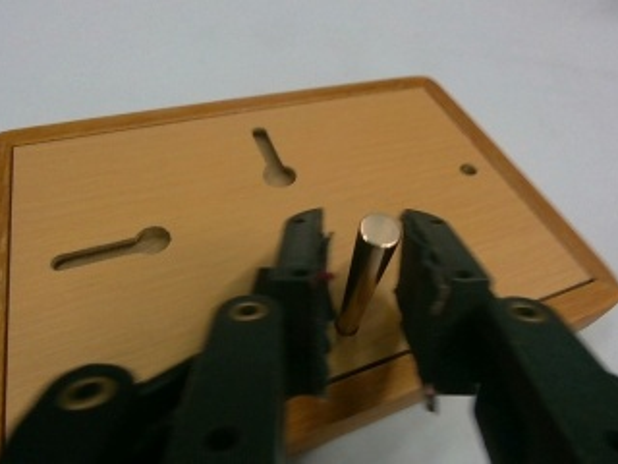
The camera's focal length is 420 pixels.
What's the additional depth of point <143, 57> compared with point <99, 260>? About 10 centimeters
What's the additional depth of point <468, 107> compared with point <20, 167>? About 8 centimeters
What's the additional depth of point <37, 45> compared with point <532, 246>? About 8 centimeters
